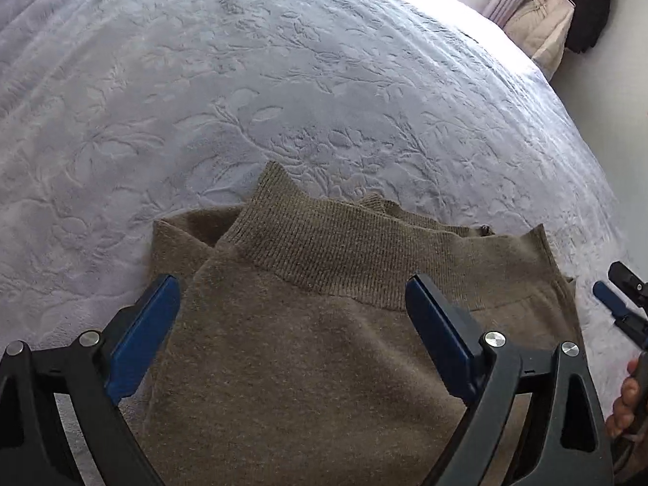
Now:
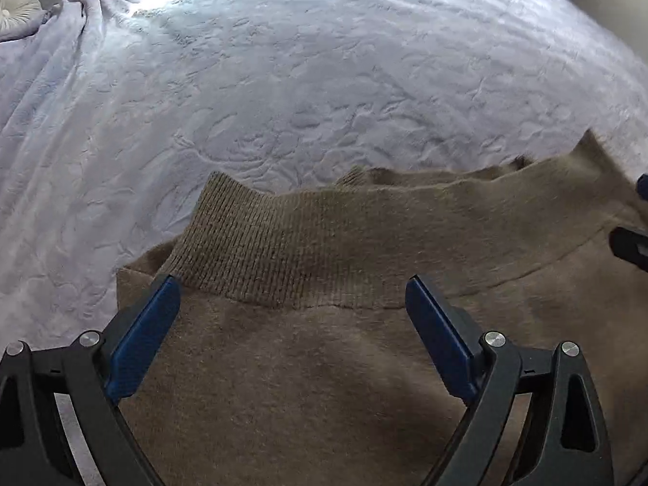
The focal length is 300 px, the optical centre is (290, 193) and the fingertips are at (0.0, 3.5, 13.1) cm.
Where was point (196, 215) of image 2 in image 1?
[257, 196]
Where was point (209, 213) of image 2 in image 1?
[269, 198]
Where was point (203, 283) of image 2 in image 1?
[257, 258]
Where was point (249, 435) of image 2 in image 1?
[285, 391]
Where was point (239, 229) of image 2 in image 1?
[289, 219]
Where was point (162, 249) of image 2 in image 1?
[206, 215]
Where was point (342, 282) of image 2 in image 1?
[356, 282]
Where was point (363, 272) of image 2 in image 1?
[371, 278]
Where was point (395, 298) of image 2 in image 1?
[390, 303]
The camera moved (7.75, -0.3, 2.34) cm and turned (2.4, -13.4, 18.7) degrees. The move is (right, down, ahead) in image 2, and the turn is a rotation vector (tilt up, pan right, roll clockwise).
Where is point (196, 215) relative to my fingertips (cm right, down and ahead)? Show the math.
Match in image 1: (257, 196)
Lens distortion: small
Corrected for the turn = (257, 196) rotated by (-2.4, 13.4, -18.7) degrees = (331, 207)
Disparity in x = 331 - 196 = 135 px
Pixels from centre = 331 - 290 = 41 px
Depth = (focal length × move right - pixels from centre × move ahead) / disparity = (300 × 7.75 - 41 × 2.34) / 135 = (2325 - 95.94) / 135 = 2229.06 / 135 = 16.5 cm
Right of the camera ≈ -5.3 cm
Down from the camera ≈ 1.2 cm
From the fingertips = (right, down, depth) - fingertips = (-5.3, 1.2, 16.5) - (0.0, 3.5, 13.1) = (-5.3, -2.3, 3.4) cm
If I closed now, would that point be between the fingertips? no
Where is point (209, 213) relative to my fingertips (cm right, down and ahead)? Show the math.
Match in image 1: (269, 198)
Lens distortion: small
Corrected for the turn = (269, 198) rotated by (-2.4, 13.4, -18.7) degrees = (343, 206)
Disparity in x = 343 - 209 = 134 px
Pixels from centre = 343 - 290 = 53 px
Depth = (focal length × move right - pixels from centre × move ahead) / disparity = (300 × 7.75 - 53 × 2.34) / 134 = (2325 - 124.02) / 134 = 2200.98 / 134 = 16.4 cm
Right of the camera ≈ -4.6 cm
Down from the camera ≈ 1.1 cm
From the fingertips = (right, down, depth) - fingertips = (-4.6, 1.1, 16.4) - (0.0, 3.5, 13.1) = (-4.6, -2.4, 3.3) cm
If I closed now, would that point be between the fingertips? no
